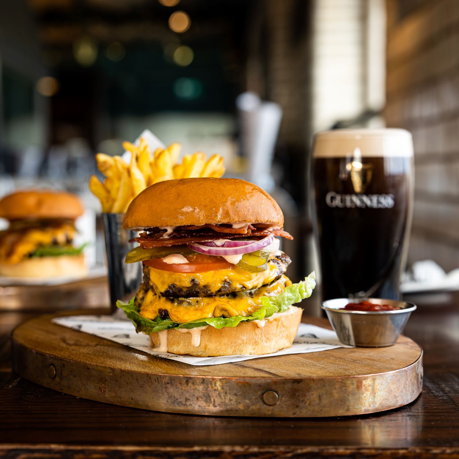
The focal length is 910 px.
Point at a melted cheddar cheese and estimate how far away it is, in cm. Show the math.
Location: (206, 303)
Edges: (140, 310), (290, 284)
Size in the image = sqrt((290 - 140)^2 + (310 - 284)^2) = 152 px
Actual size: about 10.9 cm
Distance from the camera = focal length * actual size / size in the image = 910 * 10.9 / 152 = 65.3 cm
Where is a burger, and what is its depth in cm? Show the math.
Location: (212, 269)
Edges: (161, 182), (261, 353)
Size in the image = sqrt((261 - 161)^2 + (353 - 182)^2) = 198 px
Actual size: about 14.2 cm
Distance from the camera = focal length * actual size / size in the image = 910 * 14.2 / 198 = 65.3 cm
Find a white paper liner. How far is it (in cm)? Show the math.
Location: (142, 340)
Edges: (52, 320), (344, 345)
Size in the image = sqrt((344 - 52)^2 + (345 - 320)^2) = 293 px
Actual size: about 22.8 cm
Distance from the camera = focal length * actual size / size in the image = 910 * 22.8 / 293 = 70.8 cm
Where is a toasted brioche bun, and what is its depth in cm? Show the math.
Location: (201, 203)
Edges: (128, 208), (275, 202)
Size in the image = sqrt((275 - 128)^2 + (208 - 202)^2) = 147 px
Actual size: about 10.4 cm
Distance from the camera = focal length * actual size / size in the image = 910 * 10.4 / 147 = 64.4 cm
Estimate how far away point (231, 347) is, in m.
0.65
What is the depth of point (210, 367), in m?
0.61
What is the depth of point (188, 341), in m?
0.65
